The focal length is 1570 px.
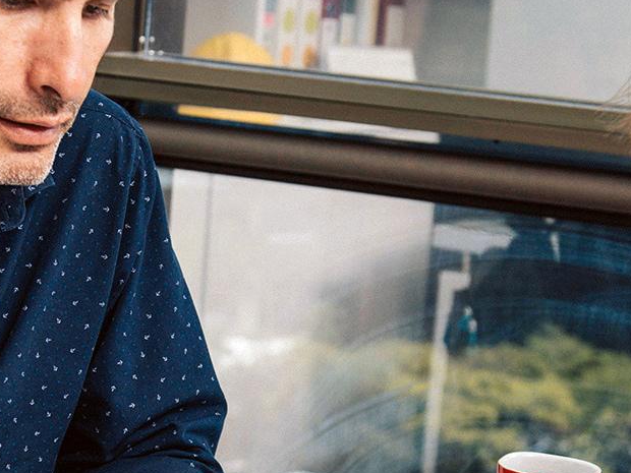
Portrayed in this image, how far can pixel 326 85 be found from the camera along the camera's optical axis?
8.56 ft

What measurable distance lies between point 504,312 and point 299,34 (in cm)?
68

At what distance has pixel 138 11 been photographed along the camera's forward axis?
2.79m

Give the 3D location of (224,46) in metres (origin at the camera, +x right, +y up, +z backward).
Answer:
(-0.17, 0.36, -3.00)

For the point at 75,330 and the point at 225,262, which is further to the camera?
the point at 225,262

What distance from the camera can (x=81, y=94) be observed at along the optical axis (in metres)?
1.37

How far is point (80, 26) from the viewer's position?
1.35 meters

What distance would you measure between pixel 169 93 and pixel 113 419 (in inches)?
48.7

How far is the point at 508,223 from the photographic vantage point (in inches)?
117

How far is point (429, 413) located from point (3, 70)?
2038 mm

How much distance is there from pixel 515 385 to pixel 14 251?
1.81m

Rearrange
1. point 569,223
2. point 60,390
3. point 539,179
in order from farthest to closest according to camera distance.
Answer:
point 569,223, point 539,179, point 60,390

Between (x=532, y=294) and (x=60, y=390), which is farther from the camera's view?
(x=532, y=294)

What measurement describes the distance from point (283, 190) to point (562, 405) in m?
0.70

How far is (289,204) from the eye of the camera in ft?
10.6

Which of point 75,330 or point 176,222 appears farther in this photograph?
point 176,222

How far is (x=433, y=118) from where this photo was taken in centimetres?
252

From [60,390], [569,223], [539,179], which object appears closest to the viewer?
[60,390]

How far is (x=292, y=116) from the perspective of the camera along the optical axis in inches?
105

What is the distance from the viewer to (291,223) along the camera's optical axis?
129 inches

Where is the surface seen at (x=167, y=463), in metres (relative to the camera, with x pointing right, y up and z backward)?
(-0.14, -0.22, -1.51)

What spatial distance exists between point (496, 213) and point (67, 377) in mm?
1540

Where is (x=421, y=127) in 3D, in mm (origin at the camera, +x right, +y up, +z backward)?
(170, 174, -2528)
